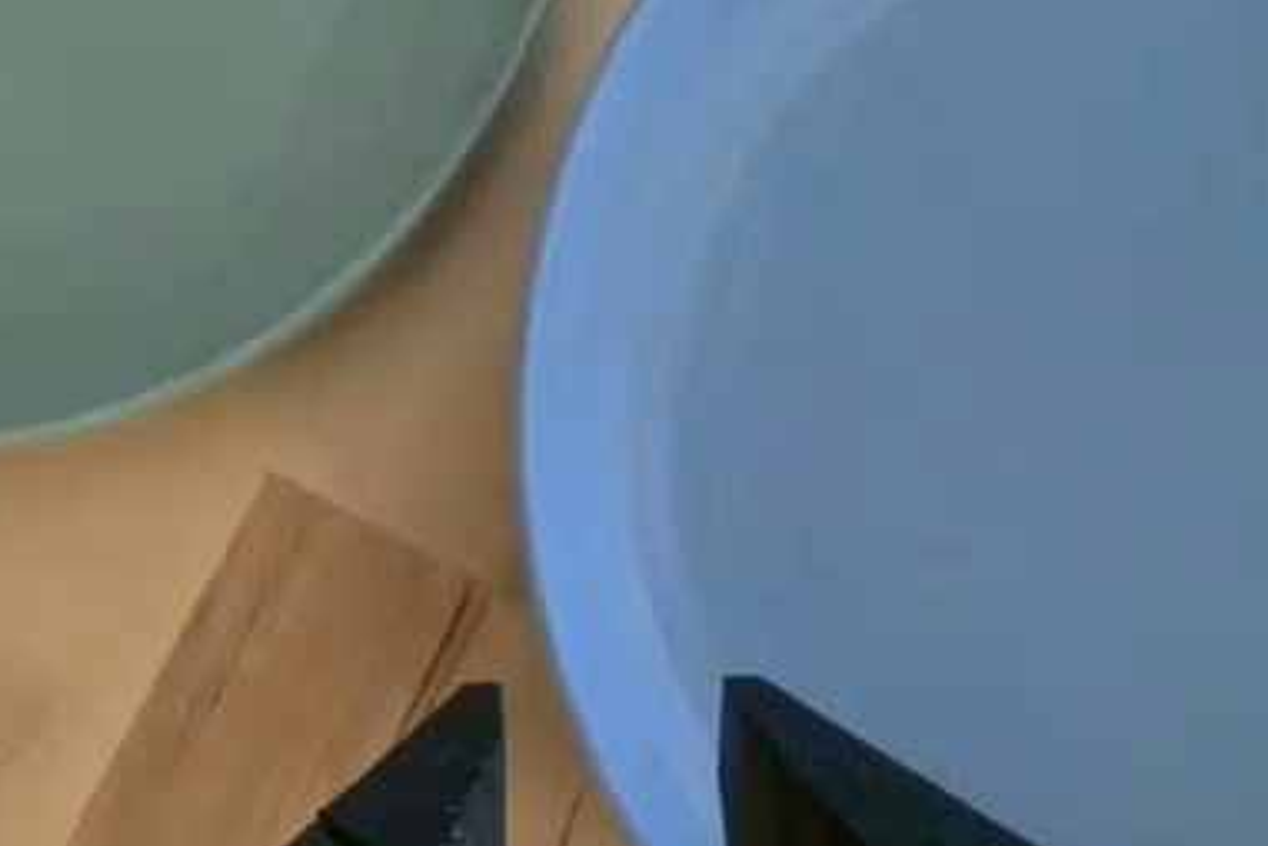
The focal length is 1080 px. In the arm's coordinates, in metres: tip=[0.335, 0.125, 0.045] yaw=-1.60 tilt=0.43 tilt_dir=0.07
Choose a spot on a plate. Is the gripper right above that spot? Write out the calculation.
Plate: pixel (1043, 371)
Spot straight below the gripper: (601, 692)
Offset right in the picture: about 0.068 m
Offset up in the picture: about 0.048 m
Picture right, in the arm's axes = (cos(yaw), sin(yaw)) = (cos(-1.60), sin(-1.60)) = (-0.029, -1.000)
Picture up, in the arm's axes = (-sin(yaw), cos(yaw)) = (1.000, -0.029)
Move = offset right * picture right + offset up * picture up = 0.068 * (-0.029, -1.000) + 0.048 * (1.000, -0.029) = (0.046, -0.069) m
Goal = tip + move = (0.335, 0.125) + (0.046, -0.069) = (0.381, 0.056) m
Length of the move = sqrt(0.046^2 + (-0.069)^2) = 0.083 m
Lined up (within 0.02 m)? 0.083 >= 0.02, so no
